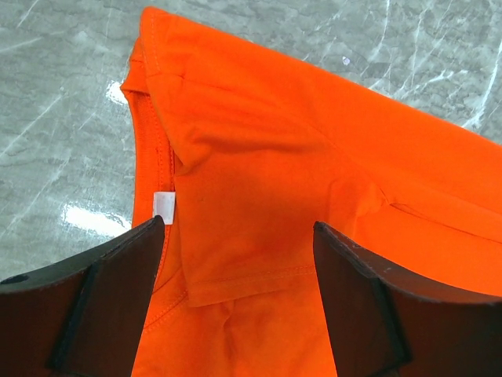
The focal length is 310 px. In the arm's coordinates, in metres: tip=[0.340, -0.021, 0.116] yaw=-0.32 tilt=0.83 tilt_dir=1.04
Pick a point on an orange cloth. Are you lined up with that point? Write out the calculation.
Orange cloth: pixel (269, 145)
Where the gripper would land, going straight down: (216, 203)
Gap right in the image ≈ 0.041 m
Gap up in the image ≈ 0.045 m
Image right, in the arm's axes = (cos(yaw), sin(yaw)) = (cos(-0.32), sin(-0.32)) = (0.949, -0.315)
Image up, in the arm's axes = (-sin(yaw), cos(yaw)) = (0.315, 0.949)
Move = gap right * image right + gap up * image up = 0.041 * (0.949, -0.315) + 0.045 * (0.315, 0.949) = (0.053, 0.030) m
Target = tip + move = (0.340, -0.021) + (0.053, 0.030) = (0.393, 0.009) m
Length of the move = sqrt(0.053^2 + 0.030^2) = 0.061 m
Lined up (within 0.02 m)? 0.061 >= 0.02, so no
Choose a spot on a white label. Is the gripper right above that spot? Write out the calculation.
White label: pixel (165, 200)
Where the gripper would land, going straight down: (216, 203)
Gap right in the image ≈ -0.039 m
Gap up in the image ≈ 0.002 m
Image right, in the arm's axes = (cos(yaw), sin(yaw)) = (cos(-0.32), sin(-0.32)) = (0.949, -0.315)
Image up, in the arm's axes = (-sin(yaw), cos(yaw)) = (0.315, 0.949)
Move = gap right * image right + gap up * image up = -0.039 * (0.949, -0.315) + 0.002 * (0.315, 0.949) = (-0.036, 0.014) m
Target = tip + move = (0.340, -0.021) + (-0.036, 0.014) = (0.304, -0.007) m
Length of the move = sqrt((-0.036)^2 + 0.014^2) = 0.039 m
Lined up (within 0.02 m)? 0.039 >= 0.02, so no
